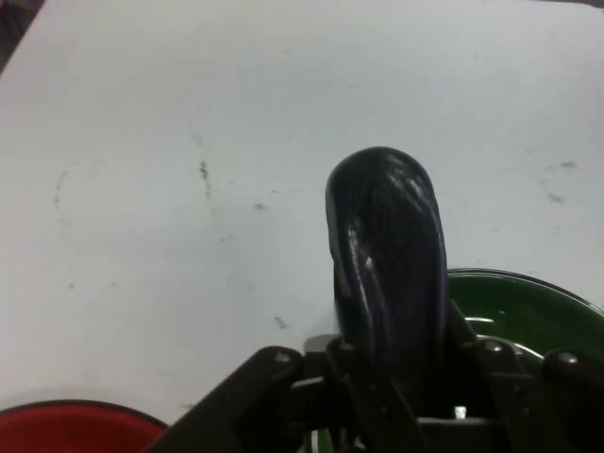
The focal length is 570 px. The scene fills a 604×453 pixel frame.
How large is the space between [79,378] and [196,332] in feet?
0.253

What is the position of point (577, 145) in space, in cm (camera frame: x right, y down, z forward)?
(22.7, -6.7, 47.8)

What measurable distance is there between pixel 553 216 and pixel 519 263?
5.4cm

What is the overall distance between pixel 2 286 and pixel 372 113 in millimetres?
322

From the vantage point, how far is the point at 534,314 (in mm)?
362

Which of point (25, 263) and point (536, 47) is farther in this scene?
point (536, 47)

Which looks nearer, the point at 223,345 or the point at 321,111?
the point at 223,345

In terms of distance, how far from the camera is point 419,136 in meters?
0.486

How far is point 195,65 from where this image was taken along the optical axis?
1.775 ft

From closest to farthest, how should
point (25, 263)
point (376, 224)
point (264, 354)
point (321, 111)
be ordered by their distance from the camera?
1. point (264, 354)
2. point (376, 224)
3. point (25, 263)
4. point (321, 111)

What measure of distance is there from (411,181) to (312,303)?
234 mm

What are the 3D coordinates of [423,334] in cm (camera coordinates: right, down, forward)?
(3.3, 3.0, 15.7)

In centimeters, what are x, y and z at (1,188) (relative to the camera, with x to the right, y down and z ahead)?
(-23.8, -3.0, 45.5)

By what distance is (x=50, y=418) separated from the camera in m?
0.318

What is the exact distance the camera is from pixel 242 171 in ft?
1.525

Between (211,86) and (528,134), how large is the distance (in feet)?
0.921

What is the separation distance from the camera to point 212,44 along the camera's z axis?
558 millimetres

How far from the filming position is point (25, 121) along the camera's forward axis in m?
0.500

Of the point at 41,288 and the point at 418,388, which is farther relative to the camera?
the point at 41,288

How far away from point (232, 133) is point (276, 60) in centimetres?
10.1

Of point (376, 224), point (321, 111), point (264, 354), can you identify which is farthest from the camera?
point (321, 111)

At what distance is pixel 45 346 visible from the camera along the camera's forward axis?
378mm

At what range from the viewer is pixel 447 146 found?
1.570ft
